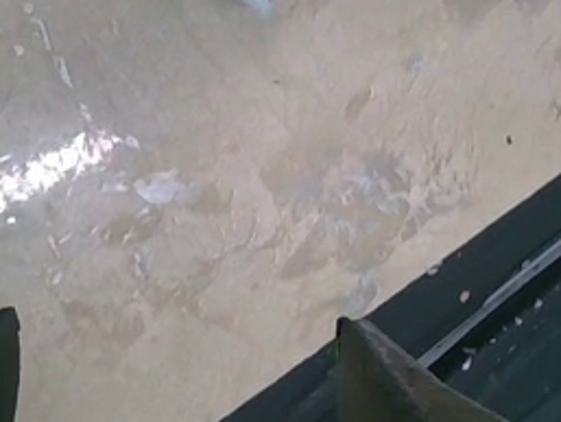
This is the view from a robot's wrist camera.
How much distance separates the camera from the point at [507, 147]?
Answer:
33.0 centimetres
Now determine: the point at [252, 116] or the point at [369, 315], which is farther from the camera?
Answer:
the point at [369, 315]
Checking: how far is the point at [369, 315] from the point at [88, 335]?
Answer:
10.9 centimetres
Estimate, in the real 3D scene, the distance from the point at [153, 162] to the point at [476, 353].
Answer:
16.1 centimetres
how far the point at [507, 147] from the point at [280, 136]
Answer:
11.5 centimetres
